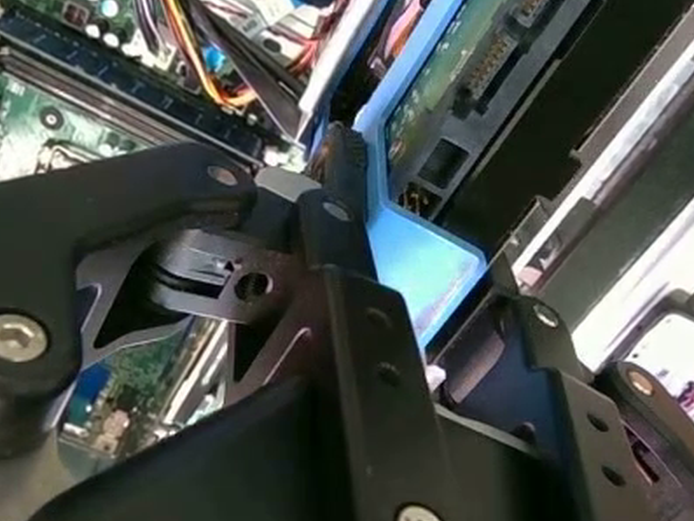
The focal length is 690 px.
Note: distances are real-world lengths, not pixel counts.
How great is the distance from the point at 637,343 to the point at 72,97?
343 millimetres

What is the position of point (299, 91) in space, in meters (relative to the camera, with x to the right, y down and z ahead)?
(-0.019, -0.068, 0.277)

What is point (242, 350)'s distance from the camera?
10.9cm

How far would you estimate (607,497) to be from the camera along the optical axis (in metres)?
0.081

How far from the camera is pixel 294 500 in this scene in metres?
0.068

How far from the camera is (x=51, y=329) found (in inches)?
2.71

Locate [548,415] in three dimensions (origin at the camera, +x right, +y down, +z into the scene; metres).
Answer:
(0.028, 0.021, 0.095)

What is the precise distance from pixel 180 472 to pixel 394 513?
0.020 metres

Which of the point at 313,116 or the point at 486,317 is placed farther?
the point at 313,116

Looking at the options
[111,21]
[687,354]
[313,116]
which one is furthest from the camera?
[687,354]

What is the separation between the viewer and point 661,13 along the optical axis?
0.409 ft

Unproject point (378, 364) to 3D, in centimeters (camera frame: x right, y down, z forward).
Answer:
(0.4, 1.2, 8.2)

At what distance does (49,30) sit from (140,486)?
0.305 meters

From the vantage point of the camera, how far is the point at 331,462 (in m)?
0.071

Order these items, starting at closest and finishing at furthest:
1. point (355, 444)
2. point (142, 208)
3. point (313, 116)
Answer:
point (355, 444) → point (142, 208) → point (313, 116)

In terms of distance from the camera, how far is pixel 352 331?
3.33 inches

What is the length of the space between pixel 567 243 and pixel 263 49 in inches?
5.85

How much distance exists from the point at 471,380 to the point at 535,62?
0.061 m

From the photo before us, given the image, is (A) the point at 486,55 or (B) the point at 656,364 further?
(B) the point at 656,364

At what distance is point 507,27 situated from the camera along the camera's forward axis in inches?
5.10

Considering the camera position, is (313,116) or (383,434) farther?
(313,116)

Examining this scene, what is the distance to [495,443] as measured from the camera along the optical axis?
0.090 metres
